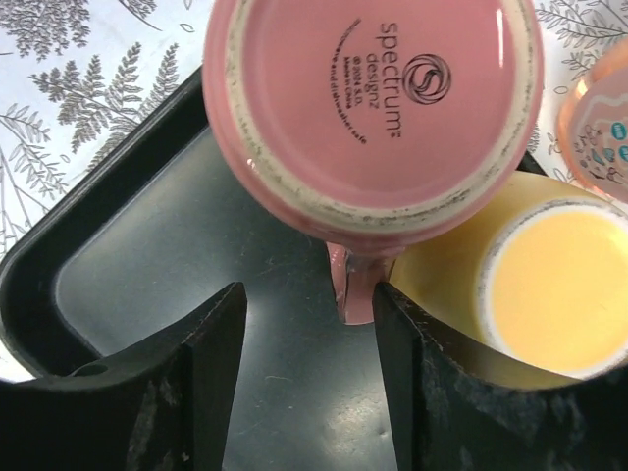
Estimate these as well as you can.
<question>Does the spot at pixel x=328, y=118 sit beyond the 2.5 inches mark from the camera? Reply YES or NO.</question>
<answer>YES</answer>
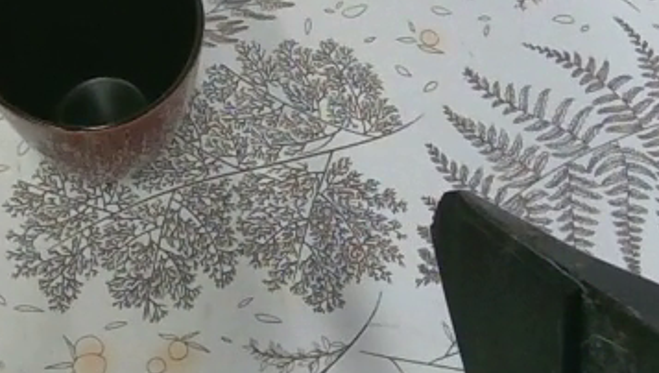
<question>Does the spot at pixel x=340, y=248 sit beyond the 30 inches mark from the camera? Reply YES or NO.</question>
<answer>NO</answer>
